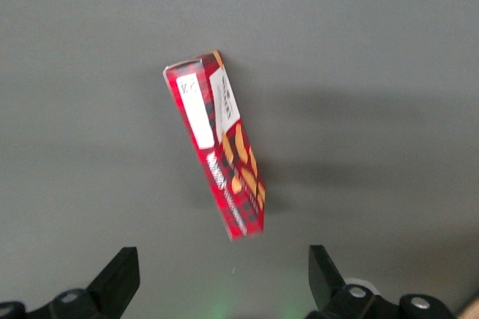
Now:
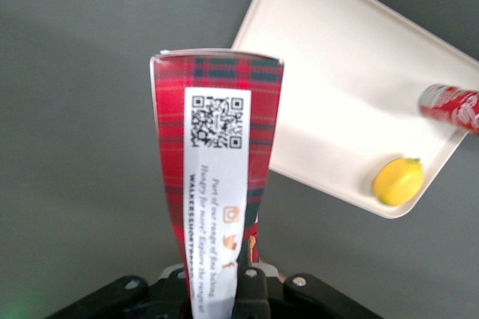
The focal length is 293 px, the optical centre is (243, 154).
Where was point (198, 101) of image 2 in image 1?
moved
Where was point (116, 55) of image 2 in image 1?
[404, 22]
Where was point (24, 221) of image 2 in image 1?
[315, 229]
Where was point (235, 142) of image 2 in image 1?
moved
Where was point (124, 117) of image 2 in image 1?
[417, 92]
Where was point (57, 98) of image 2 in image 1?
[341, 95]
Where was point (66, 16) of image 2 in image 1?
[345, 0]
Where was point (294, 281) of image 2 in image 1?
on the gripper
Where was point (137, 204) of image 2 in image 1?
[434, 184]
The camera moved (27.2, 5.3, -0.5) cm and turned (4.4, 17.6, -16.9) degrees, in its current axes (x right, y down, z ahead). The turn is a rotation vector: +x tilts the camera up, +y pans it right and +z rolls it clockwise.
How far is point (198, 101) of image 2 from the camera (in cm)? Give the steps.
Match in image 1: it moved, so can't triangulate
Depth: about 7.3 cm
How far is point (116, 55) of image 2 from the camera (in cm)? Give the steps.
Match in image 1: (404, 22)
Lens distortion: small
Without the rotation = (404, 22) rotated by (-4.4, -17.6, 16.9) degrees = (322, 94)
Disparity in x = 322 - 116 = 206 px
Pixels from centre = 322 - 243 = 79 px
Depth = (focal length * move right - pixels from centre * move ahead) / disparity = (293 * 27.2 - 79 * (-0.5)) / 206 = (7969.6 - (-39.5)) / 206 = 8009.1 / 206 = 38.9 cm
